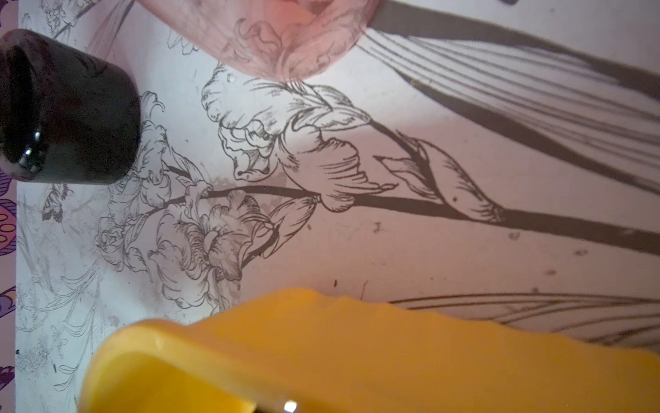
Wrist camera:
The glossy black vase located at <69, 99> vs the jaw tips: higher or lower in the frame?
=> Higher.
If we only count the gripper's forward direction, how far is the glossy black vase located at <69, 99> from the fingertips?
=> 9.1 centimeters forward.
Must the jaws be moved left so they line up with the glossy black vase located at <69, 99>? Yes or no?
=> Yes.
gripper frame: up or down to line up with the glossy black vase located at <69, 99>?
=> Up.
